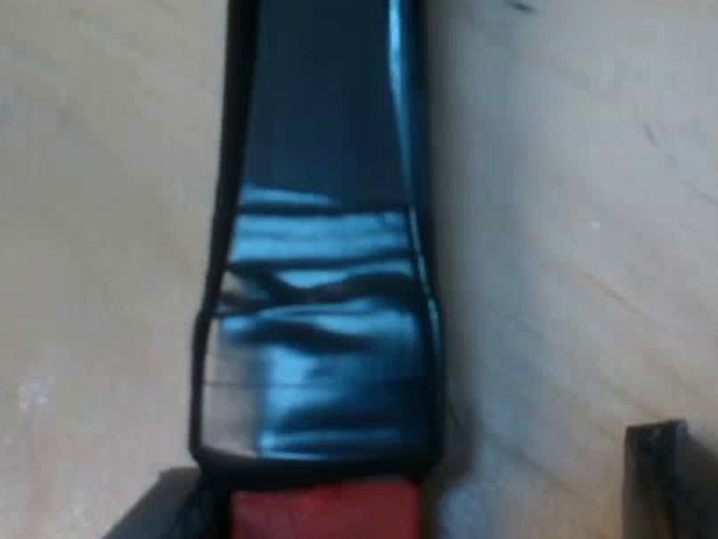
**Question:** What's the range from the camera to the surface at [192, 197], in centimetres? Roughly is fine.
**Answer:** The surface at [192, 197] has a depth from the camera of 14 centimetres.

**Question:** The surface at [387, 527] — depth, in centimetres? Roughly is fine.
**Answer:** In camera coordinates, the surface at [387, 527] has a depth of 11 centimetres.

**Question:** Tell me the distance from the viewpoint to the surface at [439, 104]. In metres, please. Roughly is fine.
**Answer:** In camera coordinates, the surface at [439, 104] has a depth of 0.14 metres.

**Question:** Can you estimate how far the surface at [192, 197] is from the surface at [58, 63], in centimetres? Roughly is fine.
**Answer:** The straight-line distance between the surface at [58, 63] and the surface at [192, 197] is 3 centimetres.

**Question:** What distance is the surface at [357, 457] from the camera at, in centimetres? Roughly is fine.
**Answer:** In this image, the depth of the surface at [357, 457] is roughly 11 centimetres.

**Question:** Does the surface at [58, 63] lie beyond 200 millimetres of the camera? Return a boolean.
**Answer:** false

